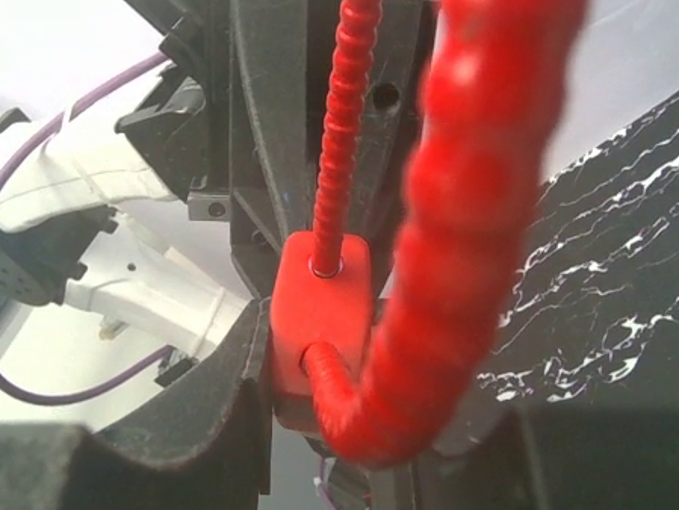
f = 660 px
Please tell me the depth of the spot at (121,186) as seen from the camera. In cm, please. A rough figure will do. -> 38 cm.
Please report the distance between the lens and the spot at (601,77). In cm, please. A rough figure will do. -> 70 cm.
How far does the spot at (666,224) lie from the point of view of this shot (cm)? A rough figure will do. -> 54 cm.
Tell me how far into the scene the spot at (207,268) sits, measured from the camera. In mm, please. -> 893 mm.
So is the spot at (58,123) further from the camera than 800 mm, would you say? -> No.
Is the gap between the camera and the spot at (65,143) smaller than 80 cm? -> Yes.
